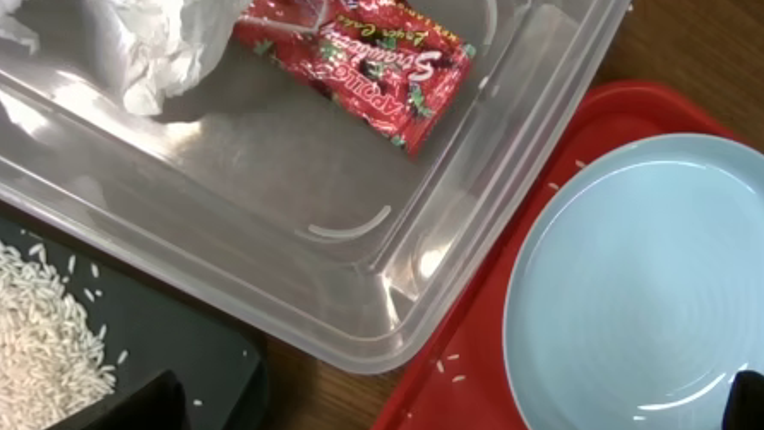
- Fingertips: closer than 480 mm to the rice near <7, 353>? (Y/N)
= Y.
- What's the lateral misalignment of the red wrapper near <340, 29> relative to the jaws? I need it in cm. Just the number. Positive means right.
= -5
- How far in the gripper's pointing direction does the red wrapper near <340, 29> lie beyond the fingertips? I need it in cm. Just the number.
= 17
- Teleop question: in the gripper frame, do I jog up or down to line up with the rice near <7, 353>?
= down
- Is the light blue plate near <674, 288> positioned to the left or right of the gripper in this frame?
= right
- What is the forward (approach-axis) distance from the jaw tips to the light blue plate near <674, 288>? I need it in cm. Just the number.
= 17
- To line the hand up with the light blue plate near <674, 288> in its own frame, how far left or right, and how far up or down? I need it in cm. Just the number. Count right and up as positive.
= 11, -10
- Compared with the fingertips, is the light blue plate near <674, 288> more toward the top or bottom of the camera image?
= Top.
